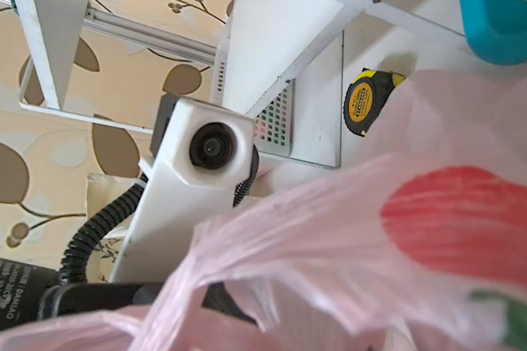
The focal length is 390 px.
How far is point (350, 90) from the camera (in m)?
0.454
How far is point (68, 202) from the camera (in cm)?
75.6
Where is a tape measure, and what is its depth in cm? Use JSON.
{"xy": [369, 92], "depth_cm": 42.0}
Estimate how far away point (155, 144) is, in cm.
17.7
